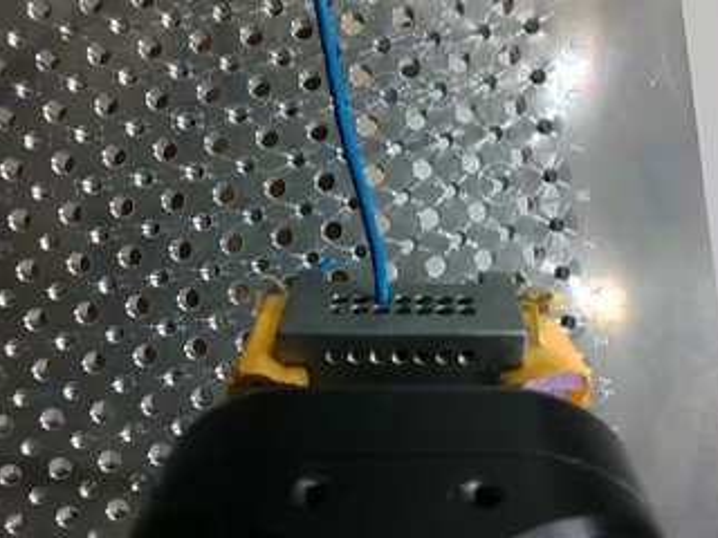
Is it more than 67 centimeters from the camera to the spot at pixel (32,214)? No.
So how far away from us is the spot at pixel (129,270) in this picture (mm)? 286 millimeters.
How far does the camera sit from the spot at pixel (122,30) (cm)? 28.6 centimeters.
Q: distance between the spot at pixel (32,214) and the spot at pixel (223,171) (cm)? Best guess: 7.9 centimeters.
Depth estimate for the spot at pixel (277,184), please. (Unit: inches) Around 11.3 inches.
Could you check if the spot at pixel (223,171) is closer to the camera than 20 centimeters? No.
